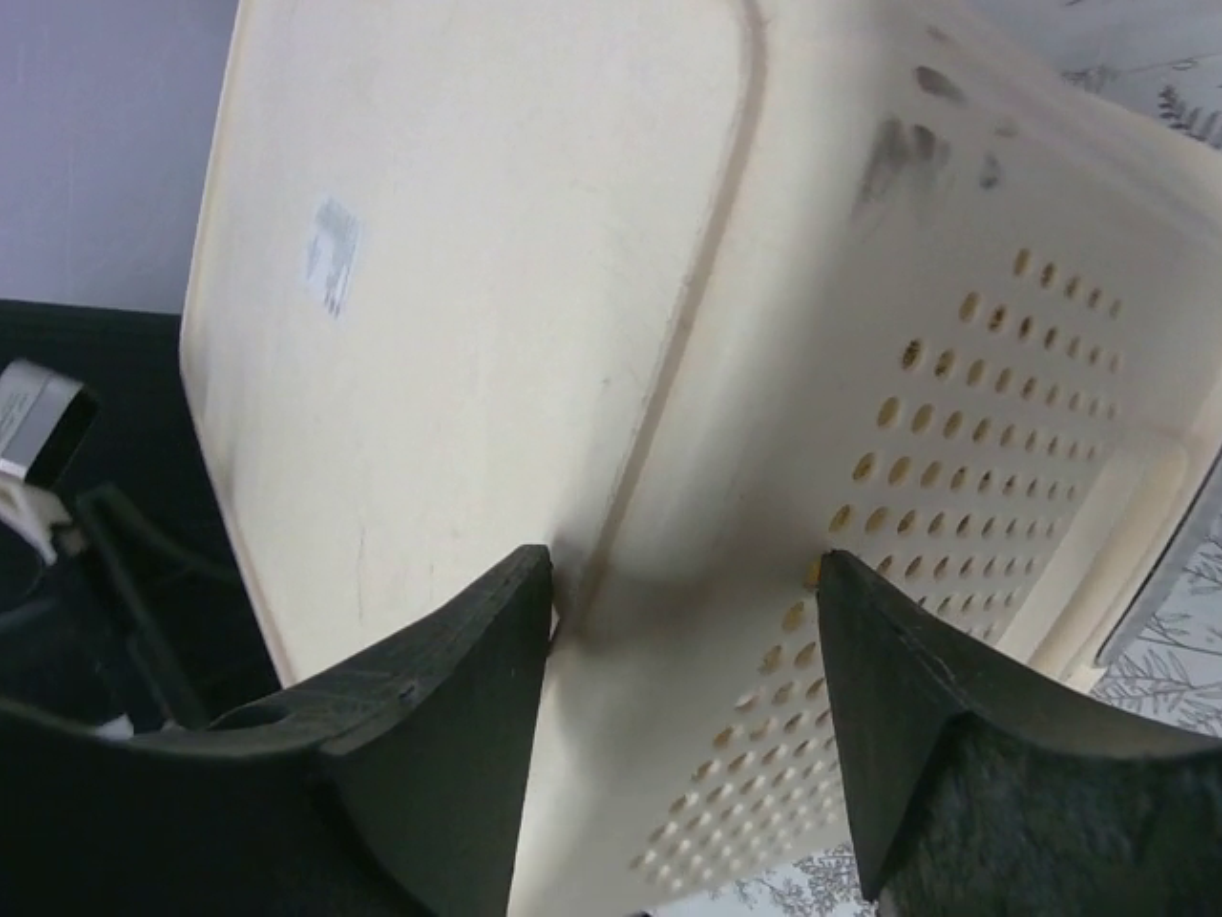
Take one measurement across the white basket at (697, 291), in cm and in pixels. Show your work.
True span ≈ 35.5 cm
Edge pixels: (209, 458), (1213, 458)
Apparent span = 1213 - 209 = 1004 px
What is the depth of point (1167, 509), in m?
0.238
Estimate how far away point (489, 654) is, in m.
0.101
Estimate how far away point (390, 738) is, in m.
0.070
